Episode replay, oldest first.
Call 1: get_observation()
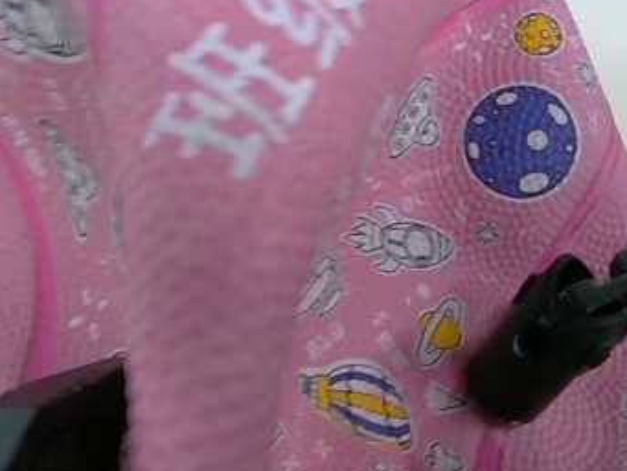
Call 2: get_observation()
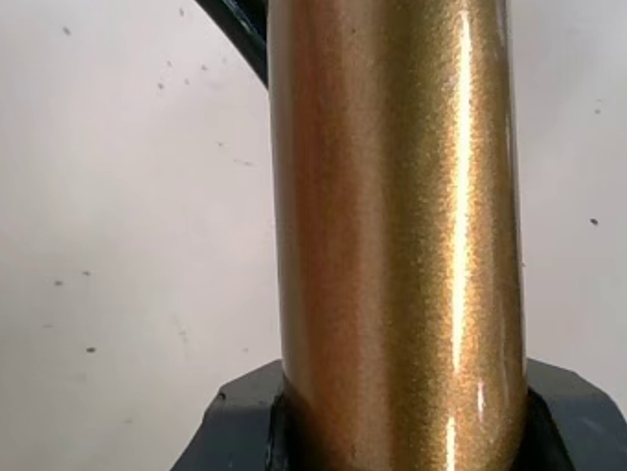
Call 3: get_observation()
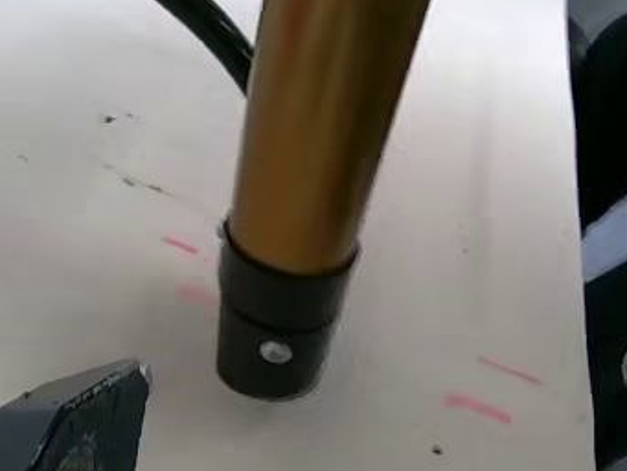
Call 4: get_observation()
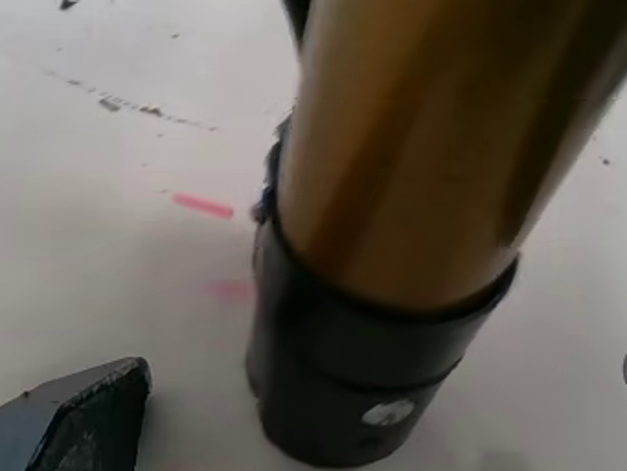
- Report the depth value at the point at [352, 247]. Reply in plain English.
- The estimated depth of the point at [352, 247] from the camera is 68 millimetres.
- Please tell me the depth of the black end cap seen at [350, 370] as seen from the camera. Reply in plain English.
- In this image, the depth of the black end cap seen at [350, 370] is roughly 81 millimetres.
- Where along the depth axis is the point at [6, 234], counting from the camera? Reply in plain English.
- The estimated depth of the point at [6, 234] from the camera is 116 millimetres.
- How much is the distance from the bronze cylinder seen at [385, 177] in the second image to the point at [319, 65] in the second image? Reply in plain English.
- Measured point to point, the bronze cylinder seen at [385, 177] in the second image and the point at [319, 65] in the second image are 14 millimetres apart.
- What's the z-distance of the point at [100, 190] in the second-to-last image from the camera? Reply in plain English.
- The estimated depth of the point at [100, 190] in the second-to-last image from the camera is 219 millimetres.
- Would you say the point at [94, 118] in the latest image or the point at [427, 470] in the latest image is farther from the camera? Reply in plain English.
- Of the two, the point at [94, 118] in the latest image and the point at [427, 470] in the latest image, the farther is the point at [94, 118] in the latest image.
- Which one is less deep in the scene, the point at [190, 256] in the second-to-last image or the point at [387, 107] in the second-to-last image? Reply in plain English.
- Depth-wise, of the point at [190, 256] in the second-to-last image and the point at [387, 107] in the second-to-last image, the nearer is the point at [387, 107] in the second-to-last image.
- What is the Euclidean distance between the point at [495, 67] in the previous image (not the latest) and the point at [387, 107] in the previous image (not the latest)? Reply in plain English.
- Taking depth into account, the point at [495, 67] in the previous image (not the latest) and the point at [387, 107] in the previous image (not the latest) are 265 millimetres apart.
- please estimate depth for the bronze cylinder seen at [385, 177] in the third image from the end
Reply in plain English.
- From the lens, the bronze cylinder seen at [385, 177] in the third image from the end is about 71 millimetres away.
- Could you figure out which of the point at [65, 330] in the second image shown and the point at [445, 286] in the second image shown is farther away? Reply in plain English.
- As for the point at [65, 330] in the second image shown and the point at [445, 286] in the second image shown, the farther away is the point at [65, 330] in the second image shown.
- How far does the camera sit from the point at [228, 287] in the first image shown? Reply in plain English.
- The point at [228, 287] in the first image shown sits 62 millimetres from the camera.
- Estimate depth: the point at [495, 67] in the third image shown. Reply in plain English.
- The range from the camera to the point at [495, 67] in the third image shown is 375 millimetres.
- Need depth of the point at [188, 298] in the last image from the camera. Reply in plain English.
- The distance from the camera to the point at [188, 298] in the last image is 112 millimetres.
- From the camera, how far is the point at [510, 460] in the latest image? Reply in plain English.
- The point at [510, 460] in the latest image sits 103 millimetres from the camera.
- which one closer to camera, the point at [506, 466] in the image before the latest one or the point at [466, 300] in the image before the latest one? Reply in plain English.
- Of the point at [506, 466] in the image before the latest one and the point at [466, 300] in the image before the latest one, nearest the camera position is the point at [506, 466] in the image before the latest one.
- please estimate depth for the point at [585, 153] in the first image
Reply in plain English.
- From the lens, the point at [585, 153] in the first image is about 146 millimetres away.
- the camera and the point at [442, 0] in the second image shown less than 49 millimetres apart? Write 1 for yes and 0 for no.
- 0
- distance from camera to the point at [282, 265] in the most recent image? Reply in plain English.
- Measured from the camera, the point at [282, 265] in the most recent image is 76 millimetres away.
